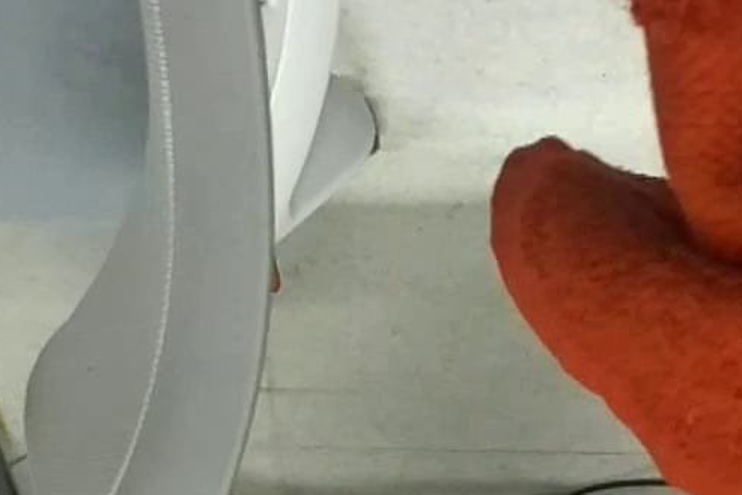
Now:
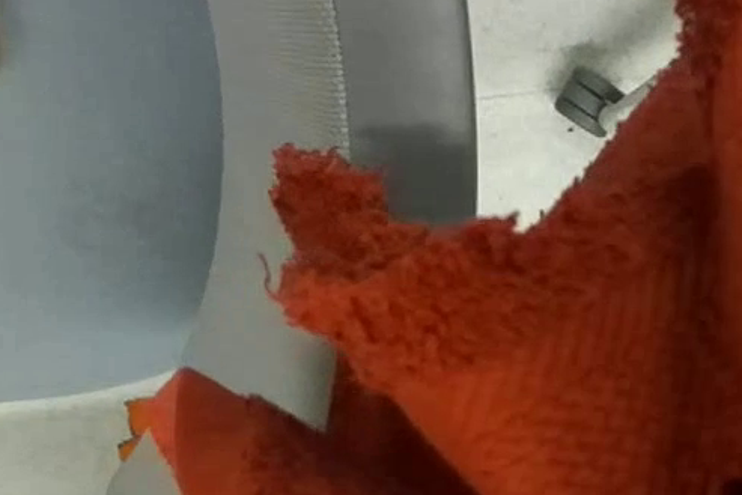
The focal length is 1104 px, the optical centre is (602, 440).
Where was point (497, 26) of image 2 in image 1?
out of view
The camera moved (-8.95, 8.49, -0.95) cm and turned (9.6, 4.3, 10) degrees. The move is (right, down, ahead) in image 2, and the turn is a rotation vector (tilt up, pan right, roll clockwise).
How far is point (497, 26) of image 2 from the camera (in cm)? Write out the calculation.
Same point in image 1: out of view, so can't triangulate
Depth ≈ 116.6 cm
